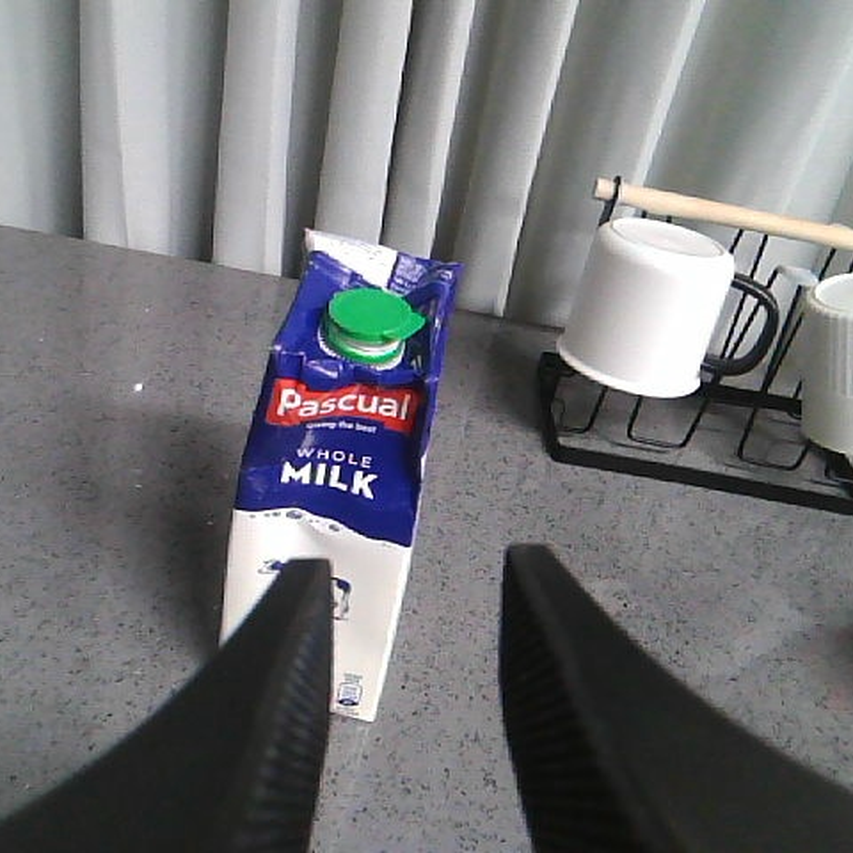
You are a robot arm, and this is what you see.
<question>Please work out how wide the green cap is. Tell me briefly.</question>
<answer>30 mm</answer>
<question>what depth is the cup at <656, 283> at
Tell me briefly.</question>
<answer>About 513 mm from the camera.</answer>
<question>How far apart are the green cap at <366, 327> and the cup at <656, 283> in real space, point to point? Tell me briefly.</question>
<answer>About 261 mm apart.</answer>
